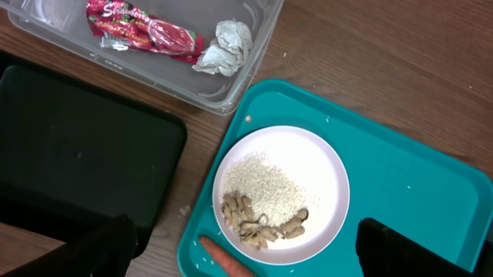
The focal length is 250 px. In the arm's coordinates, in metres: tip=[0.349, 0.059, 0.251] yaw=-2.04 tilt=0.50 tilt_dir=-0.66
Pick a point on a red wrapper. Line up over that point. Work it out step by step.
Red wrapper: at (129, 28)
Going straight down, the gripper lands at: (226, 170)
Error right in the image ≈ -0.123 m
Error up in the image ≈ 0.176 m
Image right, in the arm's axes = (cos(yaw), sin(yaw)) = (cos(-2.04), sin(-2.04)) = (-0.452, -0.892)
Image up, in the arm's axes = (-sin(yaw), cos(yaw)) = (0.892, -0.452)
Move = error right * image right + error up * image up = -0.123 * (-0.452, -0.892) + 0.176 * (0.892, -0.452) = (0.213, 0.030) m
Goal = tip + move = (0.349, 0.059) + (0.213, 0.030) = (0.562, 0.089) m
Distance to move = sqrt(0.213^2 + 0.030^2) = 0.215 m
Lined up before moving (within 0.02 m)? 0.215 >= 0.02, so no
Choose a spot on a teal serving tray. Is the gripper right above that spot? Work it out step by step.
Teal serving tray: at (418, 189)
Going straight down, the gripper lands at: (226, 170)
Error right in the image ≈ 0.288 m
Error up in the image ≈ -0.029 m
Image right, in the arm's axes = (cos(yaw), sin(yaw)) = (cos(-2.04), sin(-2.04)) = (-0.452, -0.892)
Image up, in the arm's axes = (-sin(yaw), cos(yaw)) = (0.892, -0.452)
Move = error right * image right + error up * image up = 0.288 * (-0.452, -0.892) + (-0.029) * (0.892, -0.452) = (-0.156, -0.244) m
Goal = tip + move = (0.349, 0.059) + (-0.156, -0.244) = (0.193, -0.185) m
Distance to move = sqrt((-0.156)^2 + (-0.244)^2) = 0.290 m
Lined up (within 0.02 m)? 0.290 >= 0.02, so no
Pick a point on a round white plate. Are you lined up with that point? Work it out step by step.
Round white plate: at (296, 150)
Going straight down, the gripper lands at: (226, 170)
Error right in the image ≈ 0.098 m
Error up in the image ≈ 0.028 m
Image right, in the arm's axes = (cos(yaw), sin(yaw)) = (cos(-2.04), sin(-2.04)) = (-0.452, -0.892)
Image up, in the arm's axes = (-sin(yaw), cos(yaw)) = (0.892, -0.452)
Move = error right * image right + error up * image up = 0.098 * (-0.452, -0.892) + 0.028 * (0.892, -0.452) = (-0.019, -0.100) m
Goal = tip + move = (0.349, 0.059) + (-0.019, -0.100) = (0.330, -0.041) m
Distance to move = sqrt((-0.019)^2 + (-0.100)^2) = 0.102 m
Lined up (within 0.02 m)? 0.102 >= 0.02, so no
